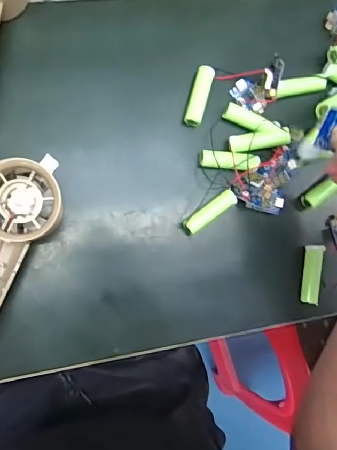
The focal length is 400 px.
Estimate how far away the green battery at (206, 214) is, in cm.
34.2
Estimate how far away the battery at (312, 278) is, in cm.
34.9
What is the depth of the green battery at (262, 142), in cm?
33.7
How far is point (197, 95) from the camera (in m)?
0.34
